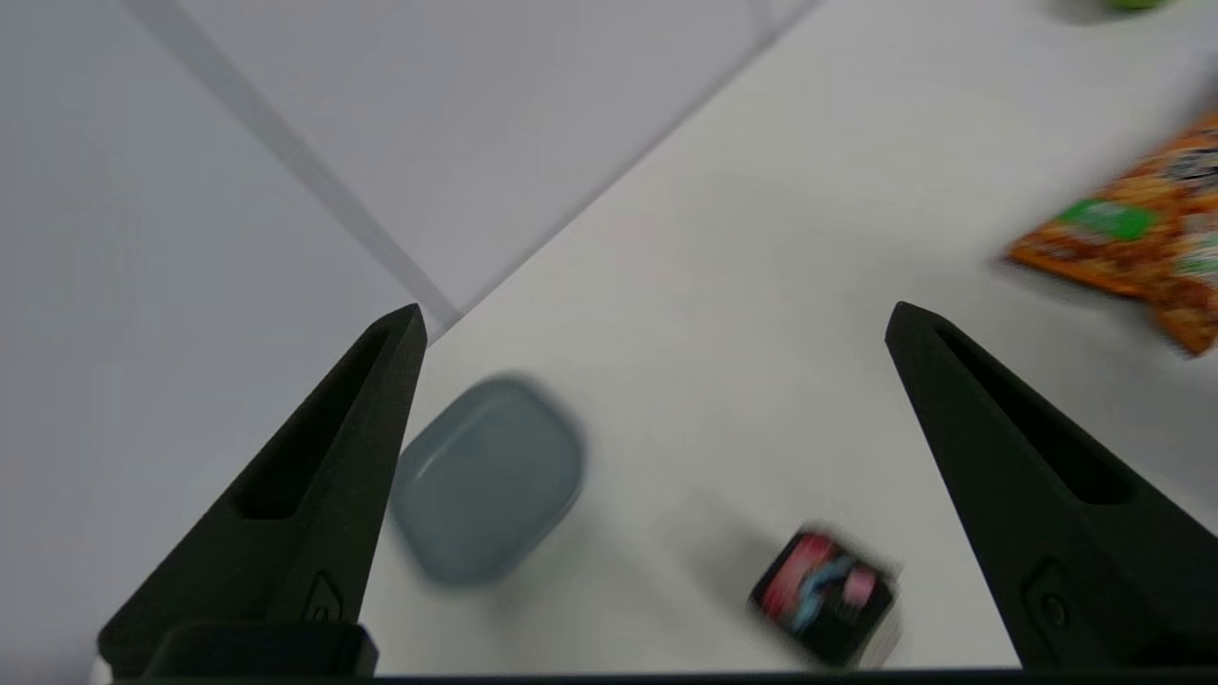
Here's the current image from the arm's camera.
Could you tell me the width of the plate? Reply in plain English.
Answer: 0.141 m, roughly.
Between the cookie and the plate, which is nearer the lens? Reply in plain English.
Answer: The cookie, by the look of it.
